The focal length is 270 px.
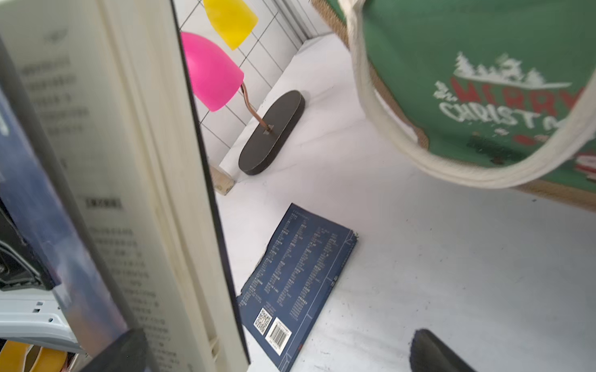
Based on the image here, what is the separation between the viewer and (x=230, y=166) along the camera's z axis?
2.298 feet

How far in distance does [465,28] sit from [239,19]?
49.5 cm

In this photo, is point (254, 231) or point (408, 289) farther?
point (254, 231)

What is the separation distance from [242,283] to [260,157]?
251mm

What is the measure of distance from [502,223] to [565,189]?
0.05 metres

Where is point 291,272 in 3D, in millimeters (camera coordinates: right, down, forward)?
(-10, 114, 381)

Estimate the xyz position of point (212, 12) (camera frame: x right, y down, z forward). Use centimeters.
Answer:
(-17.2, -32.0, 52.8)

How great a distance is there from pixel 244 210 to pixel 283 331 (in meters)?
0.26

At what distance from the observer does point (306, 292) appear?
1.155ft

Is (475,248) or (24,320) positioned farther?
(24,320)

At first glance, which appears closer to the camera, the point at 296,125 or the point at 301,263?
the point at 301,263

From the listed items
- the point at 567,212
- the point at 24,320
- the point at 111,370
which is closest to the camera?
the point at 111,370

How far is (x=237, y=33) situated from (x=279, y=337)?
52.6 centimetres

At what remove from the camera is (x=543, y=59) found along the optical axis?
0.493ft

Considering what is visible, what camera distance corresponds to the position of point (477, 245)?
27.7 cm

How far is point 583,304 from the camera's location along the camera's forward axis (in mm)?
217

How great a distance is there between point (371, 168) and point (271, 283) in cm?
21.5

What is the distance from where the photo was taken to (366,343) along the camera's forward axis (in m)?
0.29

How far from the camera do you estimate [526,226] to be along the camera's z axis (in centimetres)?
26.2

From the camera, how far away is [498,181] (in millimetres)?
175

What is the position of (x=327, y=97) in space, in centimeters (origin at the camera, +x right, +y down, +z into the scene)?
(6.0, -17.4, 58.0)

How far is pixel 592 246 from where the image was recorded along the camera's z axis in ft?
0.76

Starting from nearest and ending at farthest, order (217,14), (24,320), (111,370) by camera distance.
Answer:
(111,370), (24,320), (217,14)
